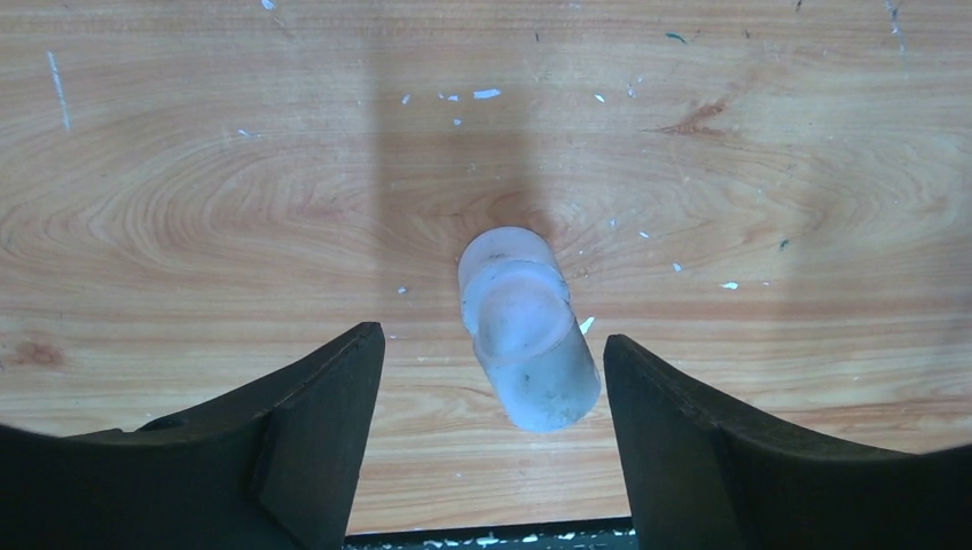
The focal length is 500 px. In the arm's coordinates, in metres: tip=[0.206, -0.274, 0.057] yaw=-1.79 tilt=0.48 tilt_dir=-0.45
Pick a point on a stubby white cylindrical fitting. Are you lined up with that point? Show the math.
Stubby white cylindrical fitting: pixel (531, 348)
Where the gripper would land: (492, 341)
Error right in the image ≈ 0.009 m
Error up in the image ≈ 0.006 m
Image right, in the arm's axes = (cos(yaw), sin(yaw)) = (cos(-1.79), sin(-1.79)) = (-0.217, -0.976)
Image up, in the arm's axes = (-sin(yaw), cos(yaw)) = (0.976, -0.217)
Move = error right × image right + error up × image up = 0.009 × (-0.217, -0.976) + 0.006 × (0.976, -0.217) = (0.004, -0.010) m
New position = tip + move = (0.206, -0.274) + (0.004, -0.010) = (0.210, -0.284) m
Distance to move = √(0.004² + (-0.010)²) = 0.011 m
Lined up (within 0.02 m)? 0.011 < 0.02, so yes
